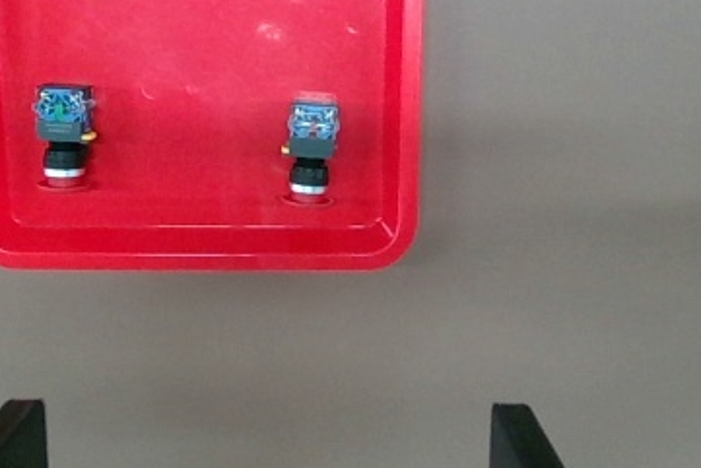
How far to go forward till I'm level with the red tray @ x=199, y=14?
Looks like 15.5 inches.

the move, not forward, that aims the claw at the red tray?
Correction is 3.0 inches to the left and 4.5 inches up.

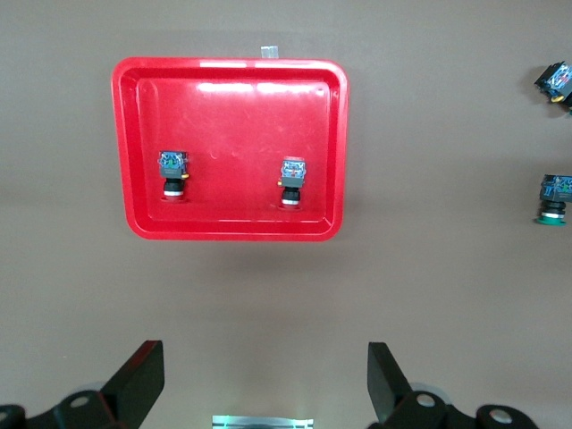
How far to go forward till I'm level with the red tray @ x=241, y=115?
Looks like 14.5 inches.

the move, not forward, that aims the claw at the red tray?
Correction is 2.4 inches to the left and 7.2 inches up.

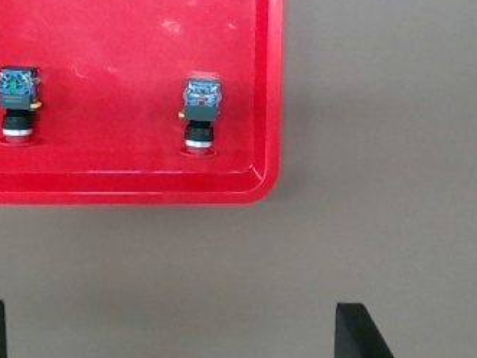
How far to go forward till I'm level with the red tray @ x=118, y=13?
Looks like 15.5 inches.

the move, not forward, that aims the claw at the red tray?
Correction is 3.0 inches to the left and 4.5 inches up.

